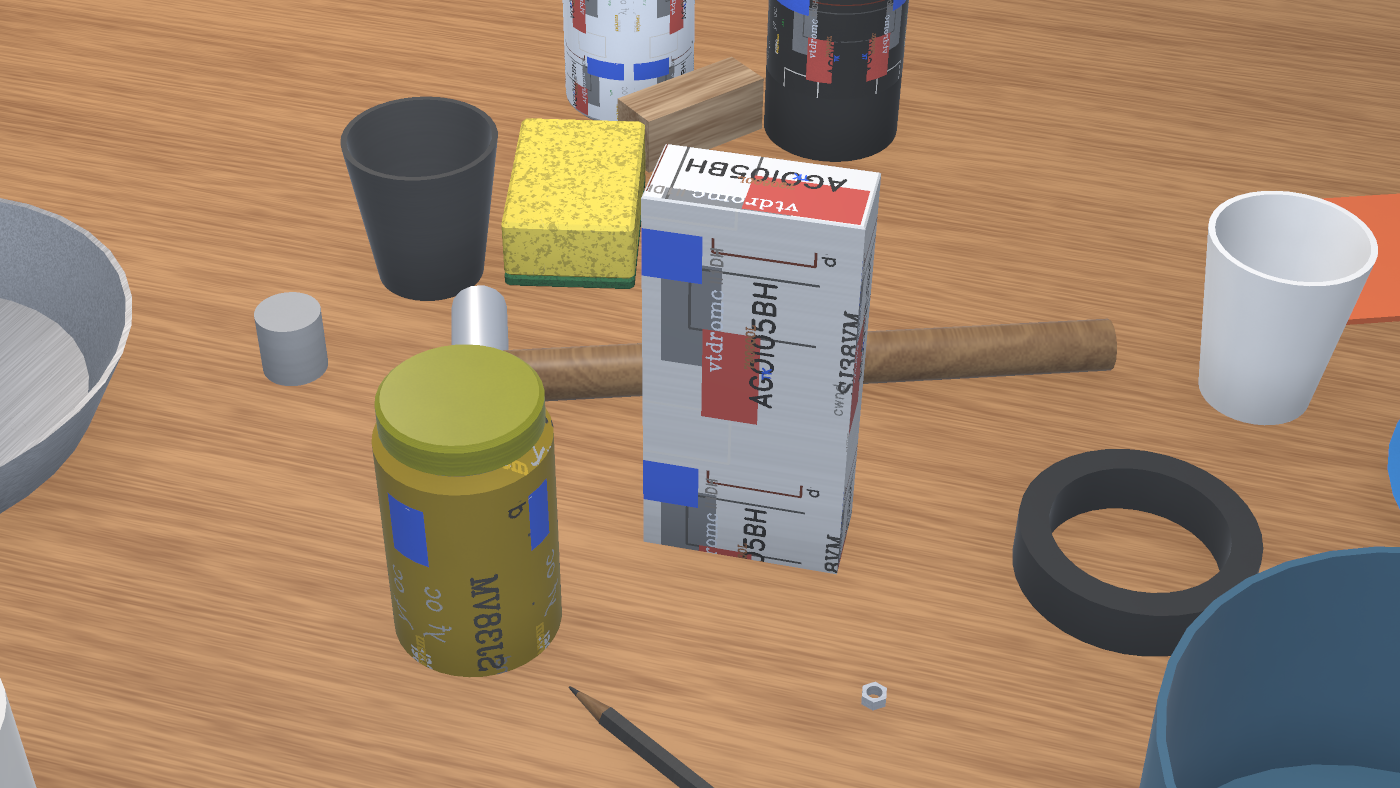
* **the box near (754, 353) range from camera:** 0.76 m
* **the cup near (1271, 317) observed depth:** 0.86 m
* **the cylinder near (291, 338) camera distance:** 0.90 m
